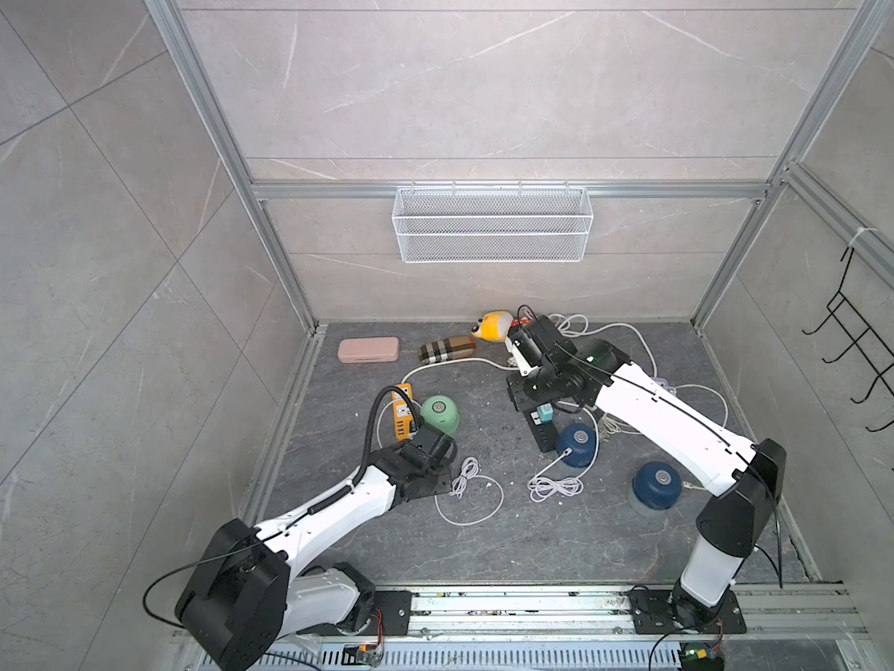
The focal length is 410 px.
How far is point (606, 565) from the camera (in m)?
0.81
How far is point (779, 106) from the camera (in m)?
0.82
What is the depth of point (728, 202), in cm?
98.0
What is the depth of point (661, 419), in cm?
49.2
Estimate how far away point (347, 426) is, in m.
1.00
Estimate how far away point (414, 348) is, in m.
1.17
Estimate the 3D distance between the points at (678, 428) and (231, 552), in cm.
51.0
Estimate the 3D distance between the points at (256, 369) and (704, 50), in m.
1.16
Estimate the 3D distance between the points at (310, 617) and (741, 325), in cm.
117.0
